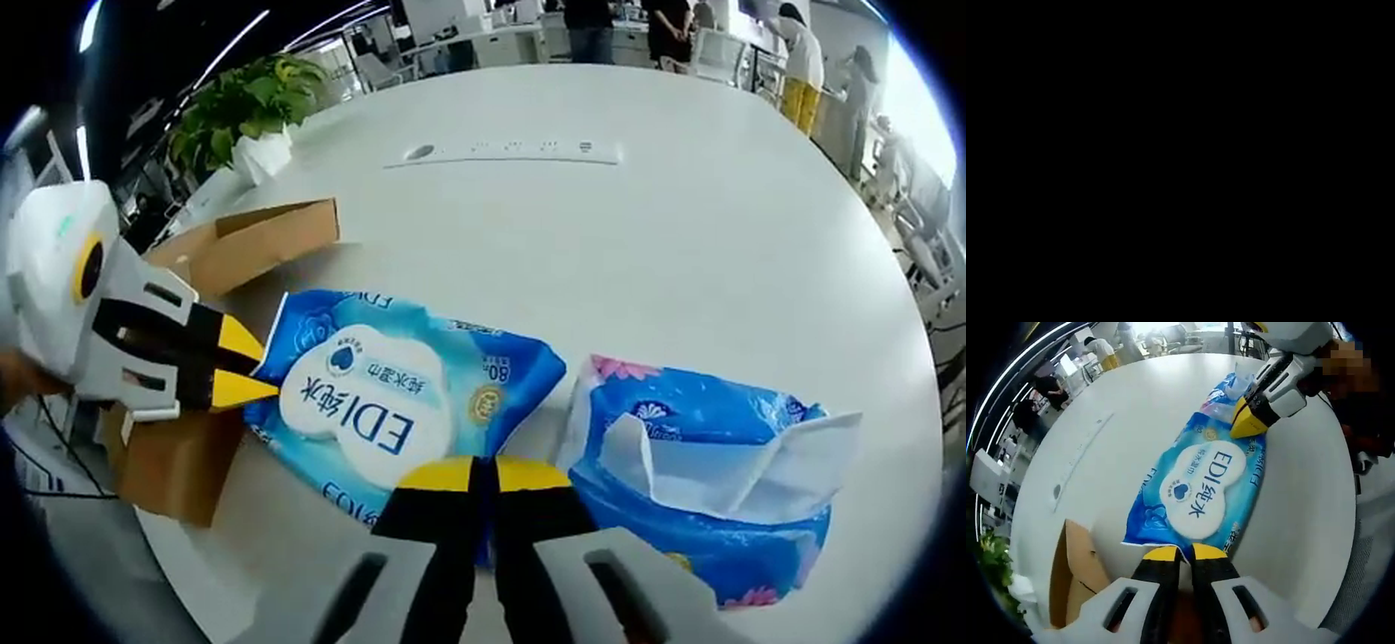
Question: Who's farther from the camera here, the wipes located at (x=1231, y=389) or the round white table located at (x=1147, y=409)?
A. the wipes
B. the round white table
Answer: B.

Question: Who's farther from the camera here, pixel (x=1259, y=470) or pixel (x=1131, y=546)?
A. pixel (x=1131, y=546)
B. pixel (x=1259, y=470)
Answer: A.

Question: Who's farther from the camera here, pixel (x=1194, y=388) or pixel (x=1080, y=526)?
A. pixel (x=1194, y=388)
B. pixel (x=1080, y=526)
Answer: A.

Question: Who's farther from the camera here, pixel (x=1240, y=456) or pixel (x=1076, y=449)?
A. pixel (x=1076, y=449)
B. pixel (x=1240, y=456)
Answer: A.

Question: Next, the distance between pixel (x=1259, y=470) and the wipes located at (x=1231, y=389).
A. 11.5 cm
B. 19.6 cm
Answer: A.

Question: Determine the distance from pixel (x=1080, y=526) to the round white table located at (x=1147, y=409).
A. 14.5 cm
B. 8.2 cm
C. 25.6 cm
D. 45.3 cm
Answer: C.

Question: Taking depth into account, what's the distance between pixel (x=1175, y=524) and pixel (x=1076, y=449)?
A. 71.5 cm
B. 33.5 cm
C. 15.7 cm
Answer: B.

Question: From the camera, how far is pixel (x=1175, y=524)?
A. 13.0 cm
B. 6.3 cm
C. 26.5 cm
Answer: A.

